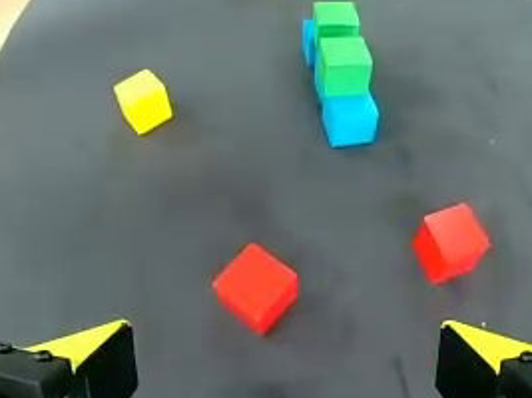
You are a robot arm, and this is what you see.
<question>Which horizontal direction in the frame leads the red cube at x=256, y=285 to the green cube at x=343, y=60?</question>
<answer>Right</answer>
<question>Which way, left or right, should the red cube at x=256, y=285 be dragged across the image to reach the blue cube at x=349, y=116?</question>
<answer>Right</answer>
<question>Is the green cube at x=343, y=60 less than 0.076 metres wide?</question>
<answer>Yes</answer>
